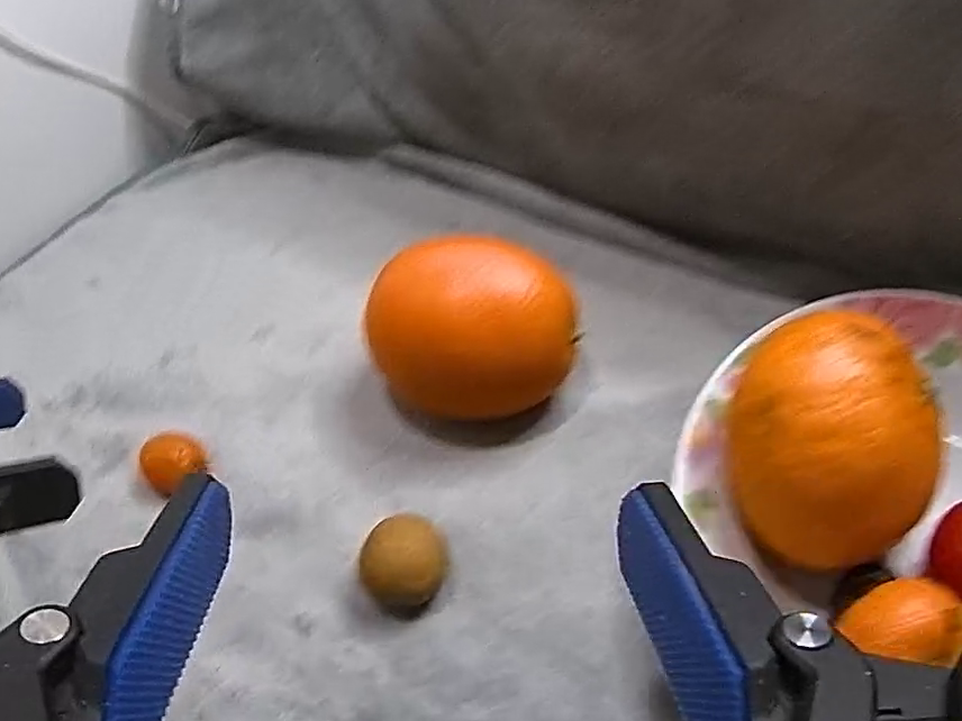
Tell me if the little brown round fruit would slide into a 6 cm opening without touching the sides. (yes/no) yes
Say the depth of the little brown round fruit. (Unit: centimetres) 18.7
